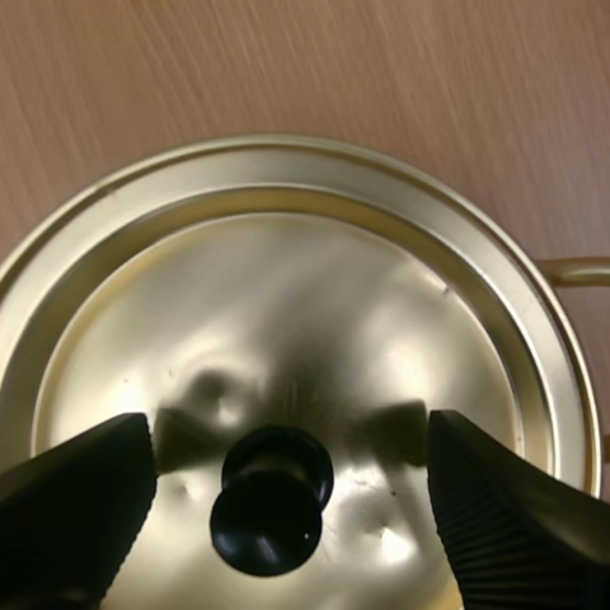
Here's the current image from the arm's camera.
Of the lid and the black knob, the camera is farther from the lid.
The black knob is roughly 0.8 in across.
